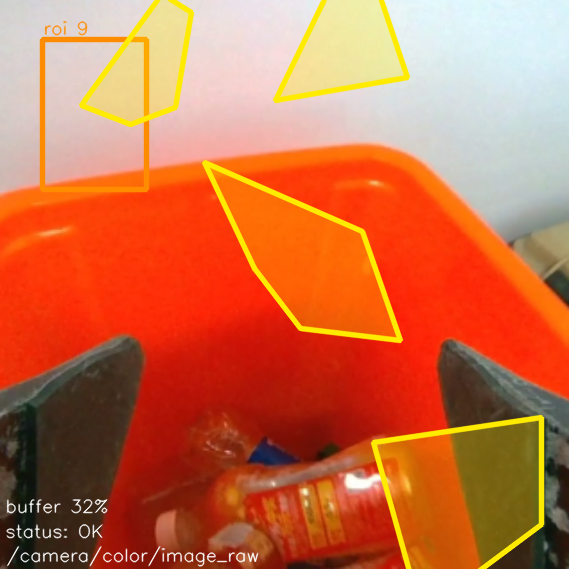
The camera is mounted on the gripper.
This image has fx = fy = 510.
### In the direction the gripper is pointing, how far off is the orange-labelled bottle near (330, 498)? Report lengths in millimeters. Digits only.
22

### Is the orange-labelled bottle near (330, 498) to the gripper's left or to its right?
right

